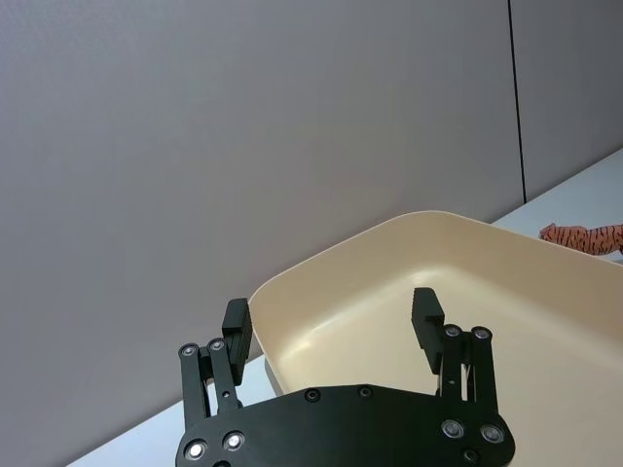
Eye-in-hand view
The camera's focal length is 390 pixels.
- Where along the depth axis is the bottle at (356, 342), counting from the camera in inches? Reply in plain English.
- I'd need a view that shows the bottle, and this one doesn't.
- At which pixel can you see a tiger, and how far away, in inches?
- (583, 237), 15 inches
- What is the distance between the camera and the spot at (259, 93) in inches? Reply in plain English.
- Estimated at 14 inches.
